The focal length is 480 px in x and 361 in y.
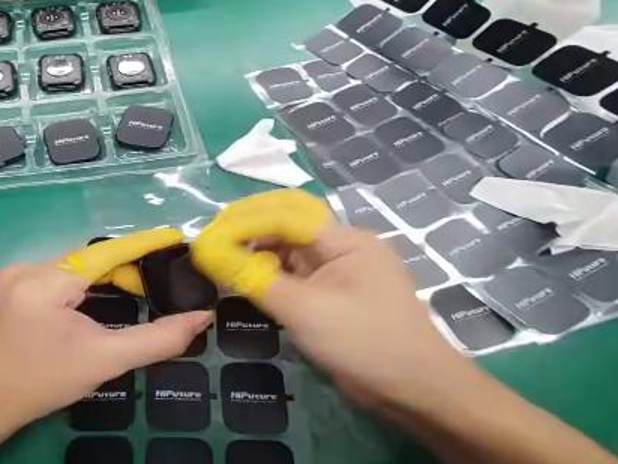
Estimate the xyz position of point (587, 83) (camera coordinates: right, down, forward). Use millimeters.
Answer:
(182, -138, 394)

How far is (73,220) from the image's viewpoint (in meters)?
0.305

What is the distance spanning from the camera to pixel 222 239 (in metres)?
0.235

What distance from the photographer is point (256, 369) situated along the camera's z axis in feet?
1.056

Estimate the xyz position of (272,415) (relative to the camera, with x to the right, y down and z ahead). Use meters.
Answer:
(-0.026, 0.130, 0.321)

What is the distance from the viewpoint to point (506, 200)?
397 millimetres

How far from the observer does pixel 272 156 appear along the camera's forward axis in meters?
0.352

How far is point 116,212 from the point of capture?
0.316 metres

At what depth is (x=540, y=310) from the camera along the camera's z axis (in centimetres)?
37.5

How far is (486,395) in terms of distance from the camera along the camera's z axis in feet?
0.843

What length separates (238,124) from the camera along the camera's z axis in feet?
1.151

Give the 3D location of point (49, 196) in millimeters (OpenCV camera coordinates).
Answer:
(-170, -23, 301)
